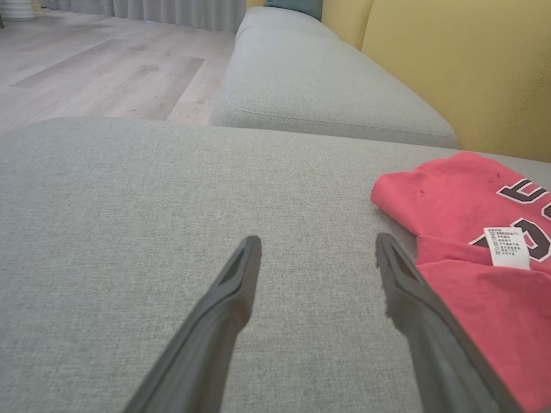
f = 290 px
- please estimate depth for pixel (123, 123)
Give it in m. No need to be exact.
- about 0.39m
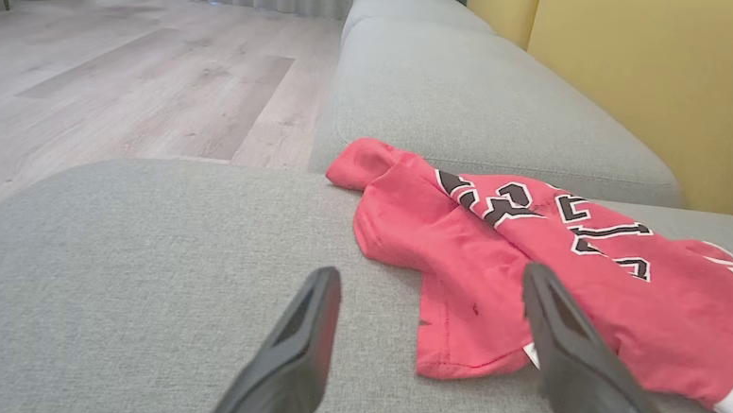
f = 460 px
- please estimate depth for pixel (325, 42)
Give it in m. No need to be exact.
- about 2.81m
